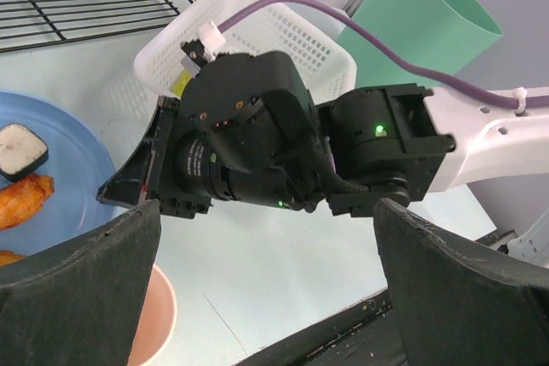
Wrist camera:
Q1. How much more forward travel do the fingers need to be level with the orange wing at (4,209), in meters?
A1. About 0.09 m.

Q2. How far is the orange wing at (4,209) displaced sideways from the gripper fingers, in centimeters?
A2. Left: 22 cm.

